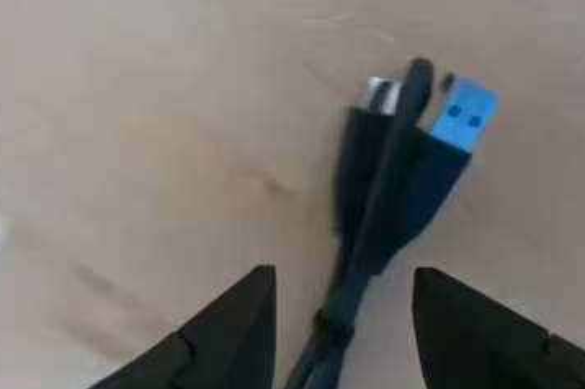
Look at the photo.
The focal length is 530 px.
The arm's lateral step to align the jaws with the blue-tongued USB-A plug at (463, 118) is 2.4cm to the right.
To be aimed dead at the blue-tongued USB-A plug at (463, 118), I should move in my camera view up.
Projected onto the approach axis, the distance from the fingertips to the blue-tongued USB-A plug at (463, 118) comes to 1.6cm.
